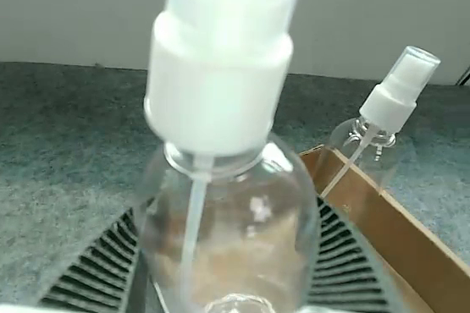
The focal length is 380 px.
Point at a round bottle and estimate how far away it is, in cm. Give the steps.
Pixel: (244, 280)
Endpoints: (140, 241), (318, 229)
Size in pixels = √((318 - 140)² + (241 - 229)²) = 178 px
Real size ≈ 4.6 cm
Depth = focal length · real size / size in pixels = 380 · 4.6 / 178 = 9.8 cm
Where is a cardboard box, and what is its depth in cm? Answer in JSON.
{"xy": [432, 278], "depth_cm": 23.1}
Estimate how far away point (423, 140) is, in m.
0.366
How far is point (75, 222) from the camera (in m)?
0.257
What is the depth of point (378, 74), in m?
0.437
